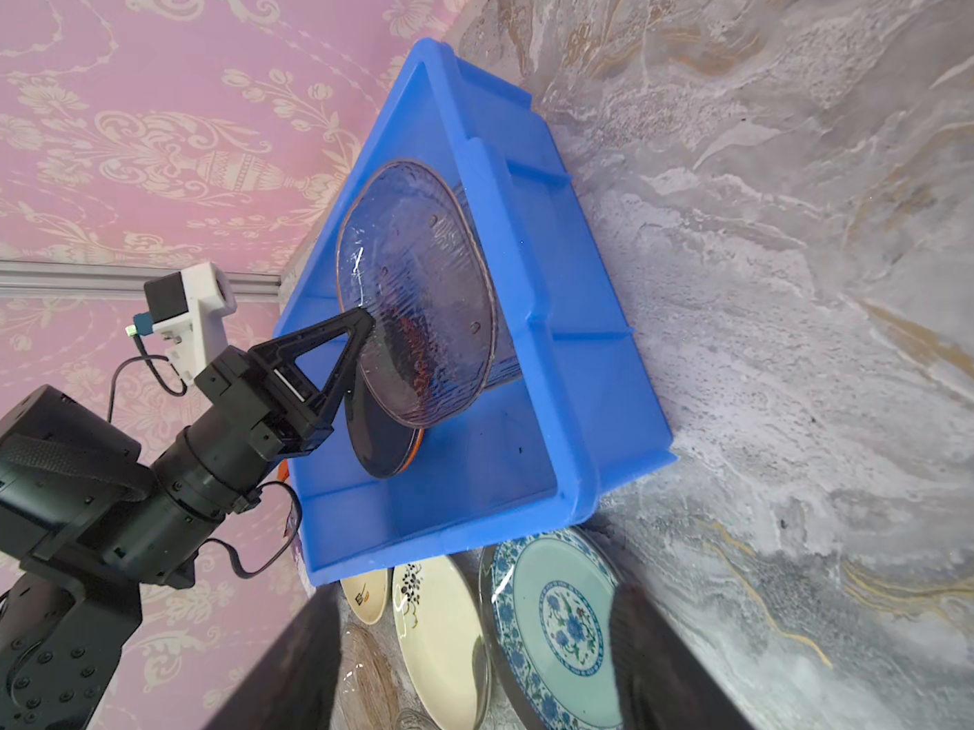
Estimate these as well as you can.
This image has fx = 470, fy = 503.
Measured left/right from the fingertips, the teal-patterned plate at (545, 576) sits five centimetres right.
The horizontal offset in the image from the tool tip to the cream floral plate at (434, 608) is three centimetres left.
Right now, the blue plastic bin at (549, 436) is ten centimetres from the gripper tips.
In the pointing direction, the distance still to close between the jaws and the cream floral plate at (434, 608) is twenty-three centimetres.
